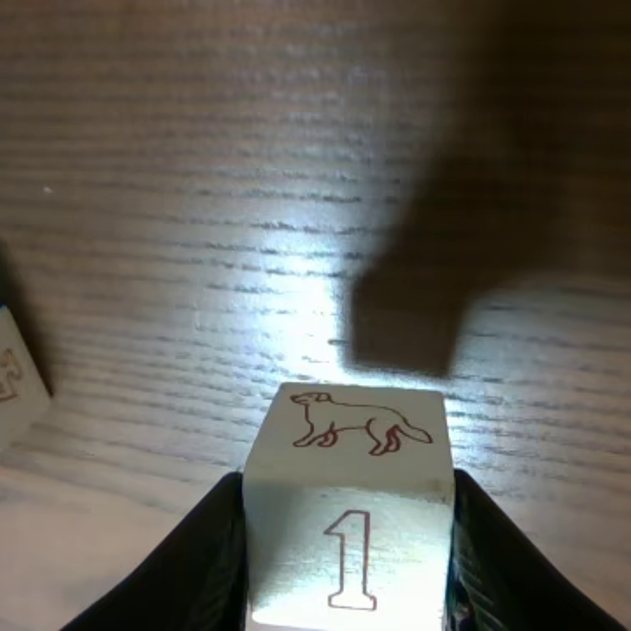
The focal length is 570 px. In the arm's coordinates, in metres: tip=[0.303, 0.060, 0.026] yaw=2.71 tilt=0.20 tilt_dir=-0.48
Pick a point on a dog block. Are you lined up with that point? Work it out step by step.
Dog block: at (349, 465)
Where the gripper would land: (337, 521)
Error right in the picture ≈ 0.003 m
Error up in the picture ≈ 0.013 m
Picture right, in the arm's axes = (cos(yaw), sin(yaw)) = (cos(2.71), sin(2.71)) = (-0.908, 0.418)
Picture up, in the arm's axes = (-sin(yaw), cos(yaw)) = (-0.418, -0.908)
Move = error right × picture right + error up × picture up = 0.003 × (-0.908, 0.418) + 0.013 × (-0.418, -0.908) = (-0.008, -0.011) m
New position = tip + move = (0.303, 0.060) + (-0.008, -0.011) = (0.295, 0.049) m
Length of the move = √((-0.008)² + (-0.011)²) = 0.014 m
Lined up (within 0.02 m)? 0.014 < 0.02, so yes
